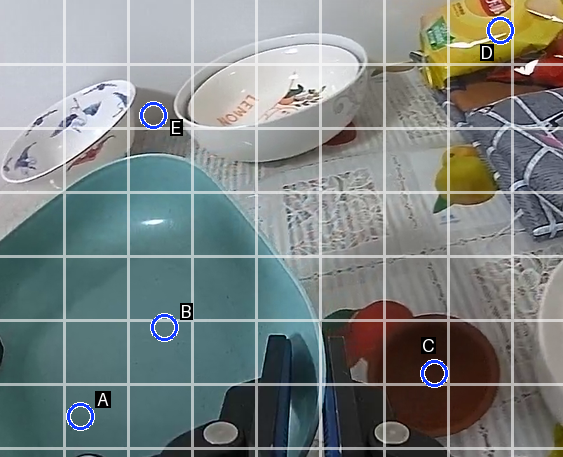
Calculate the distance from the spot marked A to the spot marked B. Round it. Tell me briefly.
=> Straight line: 2 in.
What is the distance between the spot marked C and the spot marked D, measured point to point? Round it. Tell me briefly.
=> About 13 in apart.
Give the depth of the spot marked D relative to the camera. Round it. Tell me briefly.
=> Around 14 in.
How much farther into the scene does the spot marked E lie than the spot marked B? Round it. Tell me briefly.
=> Something like 15 in.
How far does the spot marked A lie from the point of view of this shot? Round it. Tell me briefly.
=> Roughly 5 in.
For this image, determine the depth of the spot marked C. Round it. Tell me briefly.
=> Close to 9 in.
